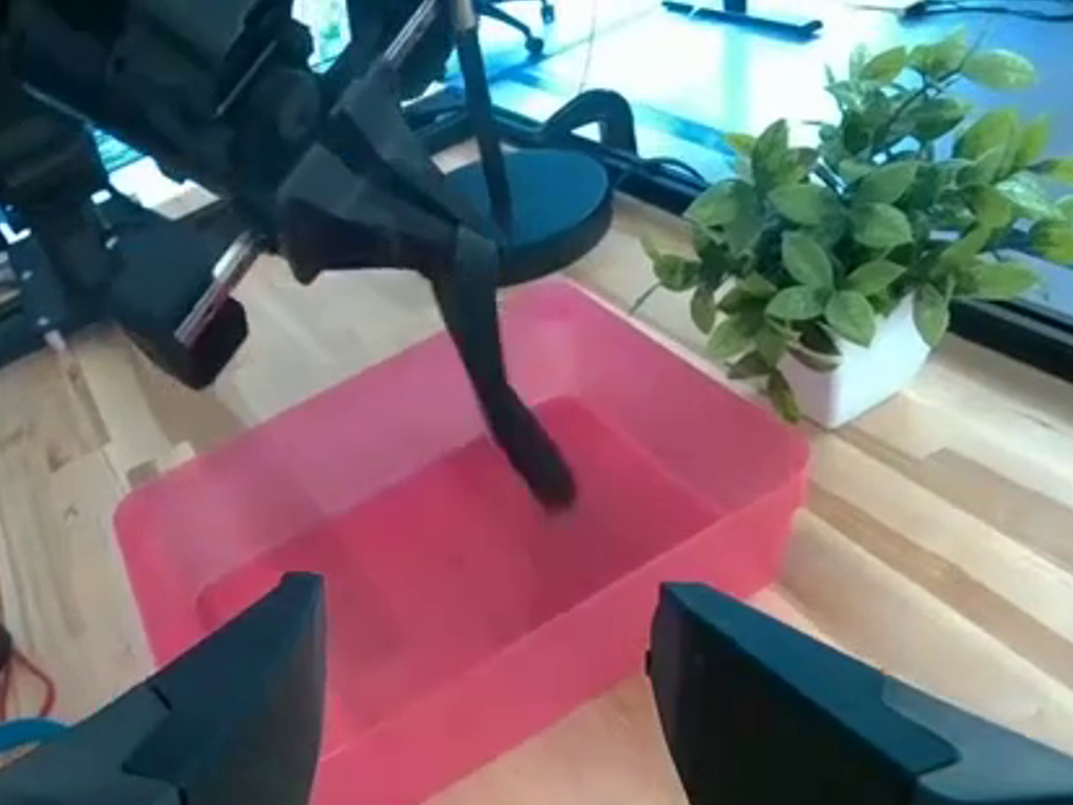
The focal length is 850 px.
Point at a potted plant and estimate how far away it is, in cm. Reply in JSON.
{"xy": [856, 232], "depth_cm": 31.2}
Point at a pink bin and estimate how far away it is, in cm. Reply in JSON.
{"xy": [492, 595], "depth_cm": 38.4}
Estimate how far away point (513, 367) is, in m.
0.46
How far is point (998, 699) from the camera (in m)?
0.29
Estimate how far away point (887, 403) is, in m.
0.41
